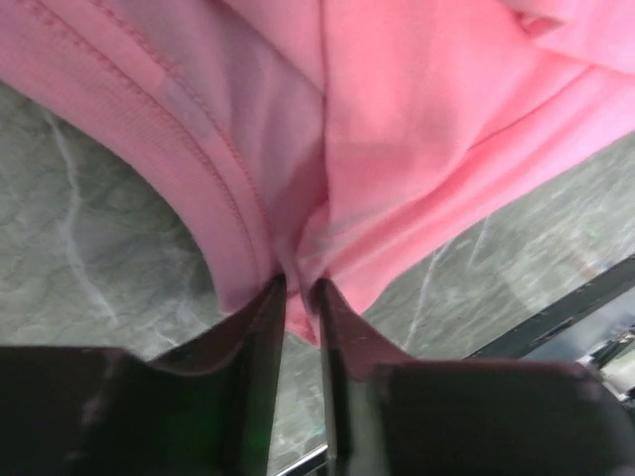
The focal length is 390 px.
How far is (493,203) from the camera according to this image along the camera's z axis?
0.509 ft

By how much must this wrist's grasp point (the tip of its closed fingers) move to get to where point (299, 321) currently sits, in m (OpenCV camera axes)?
(-0.001, 0.016, 0.012)

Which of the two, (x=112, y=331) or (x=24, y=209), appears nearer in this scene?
(x=24, y=209)

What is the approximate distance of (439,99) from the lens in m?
0.11

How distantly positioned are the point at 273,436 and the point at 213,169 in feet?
0.81

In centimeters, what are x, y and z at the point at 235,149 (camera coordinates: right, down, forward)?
(-2.1, -2.3, 9.9)

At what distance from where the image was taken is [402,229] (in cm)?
14.1

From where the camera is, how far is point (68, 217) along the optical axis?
95 mm

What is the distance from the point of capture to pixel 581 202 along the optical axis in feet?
0.74

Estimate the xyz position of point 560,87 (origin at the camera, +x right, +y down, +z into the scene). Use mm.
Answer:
(80, -50, 126)

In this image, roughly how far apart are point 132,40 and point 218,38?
17mm

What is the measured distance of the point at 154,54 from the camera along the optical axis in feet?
0.25

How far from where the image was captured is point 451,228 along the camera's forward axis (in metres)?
0.16

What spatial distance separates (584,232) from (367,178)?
0.23m

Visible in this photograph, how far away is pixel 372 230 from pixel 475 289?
0.479 ft

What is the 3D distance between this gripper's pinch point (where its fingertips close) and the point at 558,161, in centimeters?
11.2

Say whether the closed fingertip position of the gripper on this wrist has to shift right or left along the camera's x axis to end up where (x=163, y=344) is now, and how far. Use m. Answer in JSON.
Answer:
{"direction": "left", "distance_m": 0.052}

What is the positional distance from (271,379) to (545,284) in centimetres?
28.5

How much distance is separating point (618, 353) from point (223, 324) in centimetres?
106.6

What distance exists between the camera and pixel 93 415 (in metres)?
0.03

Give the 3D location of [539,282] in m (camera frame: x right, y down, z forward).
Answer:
(0.174, 0.032, 0.300)

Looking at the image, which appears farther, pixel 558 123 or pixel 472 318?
pixel 472 318

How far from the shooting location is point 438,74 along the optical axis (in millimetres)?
101

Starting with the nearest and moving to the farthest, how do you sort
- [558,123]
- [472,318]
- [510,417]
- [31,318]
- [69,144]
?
1. [510,417]
2. [69,144]
3. [31,318]
4. [558,123]
5. [472,318]

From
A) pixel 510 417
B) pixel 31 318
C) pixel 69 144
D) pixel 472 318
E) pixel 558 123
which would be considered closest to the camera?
pixel 510 417

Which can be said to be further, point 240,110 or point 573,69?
point 573,69

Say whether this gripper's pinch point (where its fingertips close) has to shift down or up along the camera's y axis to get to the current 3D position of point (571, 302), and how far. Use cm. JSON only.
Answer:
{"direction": "down", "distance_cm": 4.5}
